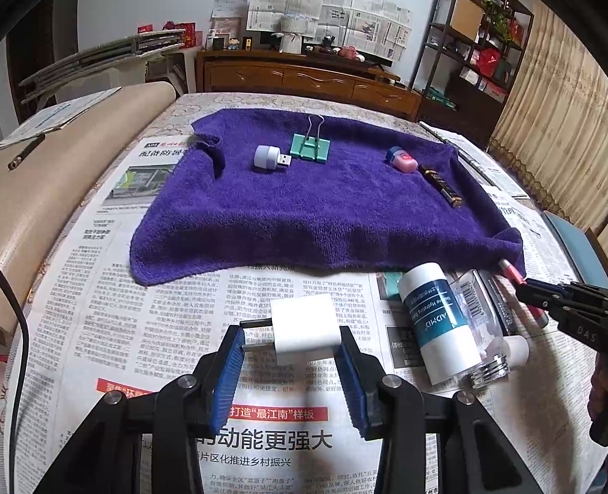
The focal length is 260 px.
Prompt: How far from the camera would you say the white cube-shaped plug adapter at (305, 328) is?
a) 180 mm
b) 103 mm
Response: b

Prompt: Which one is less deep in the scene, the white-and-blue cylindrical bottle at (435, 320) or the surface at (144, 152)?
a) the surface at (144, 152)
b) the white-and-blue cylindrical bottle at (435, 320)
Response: b

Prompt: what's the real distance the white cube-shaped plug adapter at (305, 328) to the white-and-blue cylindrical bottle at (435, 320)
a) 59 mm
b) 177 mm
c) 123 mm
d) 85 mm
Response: d

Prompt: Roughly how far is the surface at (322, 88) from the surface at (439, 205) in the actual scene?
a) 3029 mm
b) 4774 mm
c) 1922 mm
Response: c

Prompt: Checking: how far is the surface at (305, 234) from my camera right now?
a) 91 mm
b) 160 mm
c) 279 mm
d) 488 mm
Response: b

